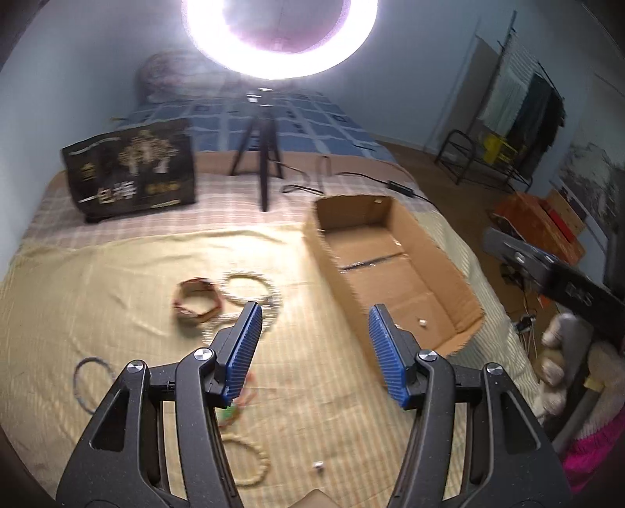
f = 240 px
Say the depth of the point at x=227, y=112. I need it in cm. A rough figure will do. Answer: It's roughly 75 centimetres from the lens.
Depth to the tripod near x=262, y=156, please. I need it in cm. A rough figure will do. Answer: The tripod near x=262, y=156 sits about 37 centimetres away.
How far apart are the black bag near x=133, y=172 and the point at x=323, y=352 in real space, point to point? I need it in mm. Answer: Around 373 millimetres.
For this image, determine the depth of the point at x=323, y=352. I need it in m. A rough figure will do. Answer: 0.26 metres from the camera.
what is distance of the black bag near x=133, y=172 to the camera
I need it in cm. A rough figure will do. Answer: 28 centimetres from the camera.
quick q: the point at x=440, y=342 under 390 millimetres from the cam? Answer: Yep.
